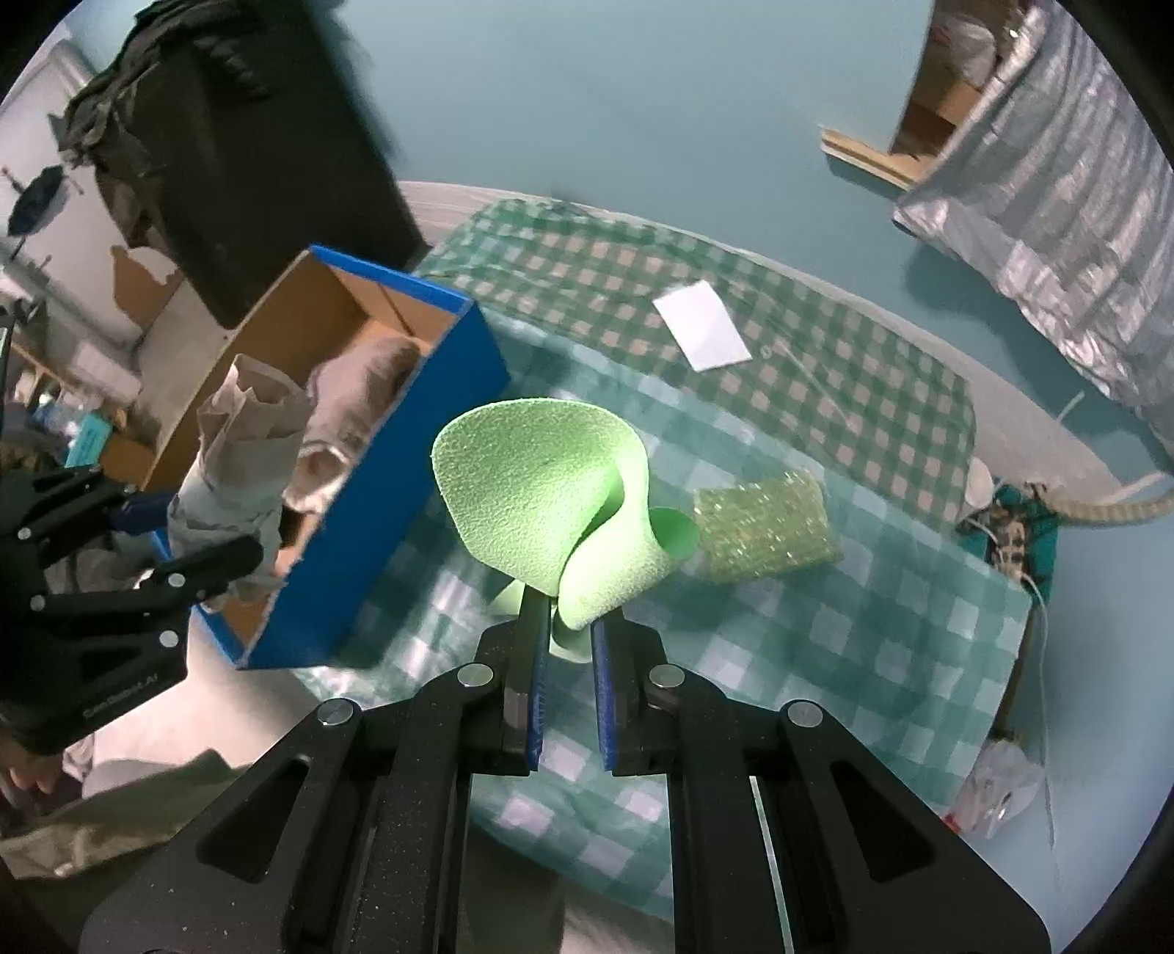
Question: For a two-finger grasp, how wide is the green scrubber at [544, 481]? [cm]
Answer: approx. 5.0 centimeters

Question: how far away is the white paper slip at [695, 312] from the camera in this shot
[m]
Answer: approx. 0.769 meters

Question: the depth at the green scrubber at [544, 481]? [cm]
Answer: approx. 10.7 centimeters

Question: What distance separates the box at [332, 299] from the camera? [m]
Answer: approx. 0.403 meters

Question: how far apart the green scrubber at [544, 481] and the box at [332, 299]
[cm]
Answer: approx. 42.6 centimeters

